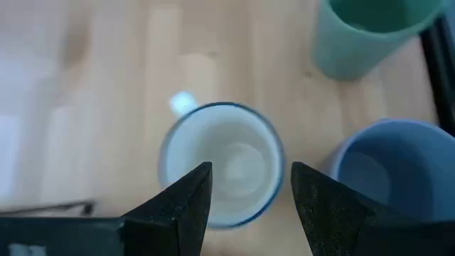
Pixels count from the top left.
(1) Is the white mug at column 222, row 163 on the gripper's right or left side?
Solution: left
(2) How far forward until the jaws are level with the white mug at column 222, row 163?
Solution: 14.3 cm
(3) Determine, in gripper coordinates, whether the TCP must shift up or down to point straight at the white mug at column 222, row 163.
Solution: down
